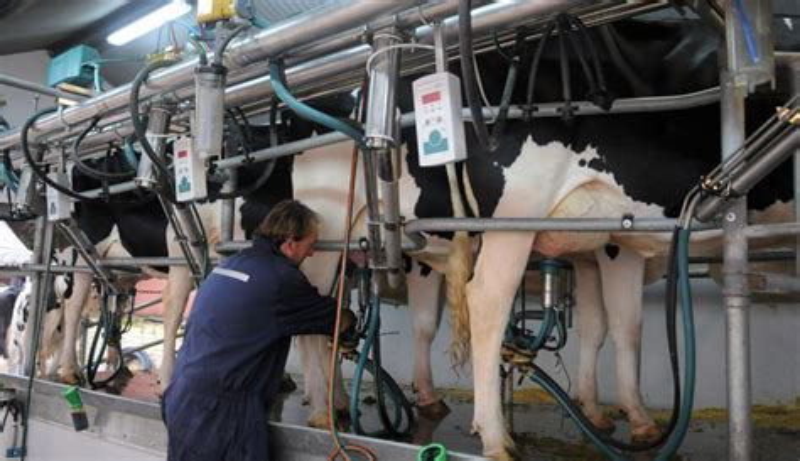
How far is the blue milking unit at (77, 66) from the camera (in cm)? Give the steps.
Opposite edges: (49, 61), (99, 61)
Physical size ≈ 24.2 cm
Apparent size = 99 − 49 = 50 px
Focal length ≈ 700 px
Distance from the camera = focal length × physical size / apparent size = 700 × 24.2 / 50 = 338.8 cm
